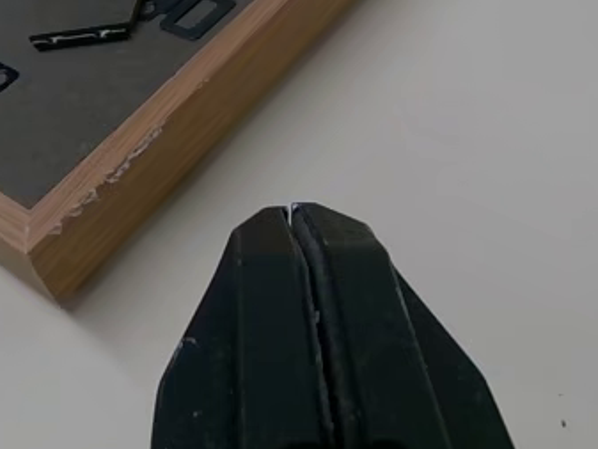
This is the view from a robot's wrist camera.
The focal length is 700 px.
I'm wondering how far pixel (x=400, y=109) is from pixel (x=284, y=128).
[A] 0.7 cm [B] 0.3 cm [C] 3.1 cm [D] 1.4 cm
C
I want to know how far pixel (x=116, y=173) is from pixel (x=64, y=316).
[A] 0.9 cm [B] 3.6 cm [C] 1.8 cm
B
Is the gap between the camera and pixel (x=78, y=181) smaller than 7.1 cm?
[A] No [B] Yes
A
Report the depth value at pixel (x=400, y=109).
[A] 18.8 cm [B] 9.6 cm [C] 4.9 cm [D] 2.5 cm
A
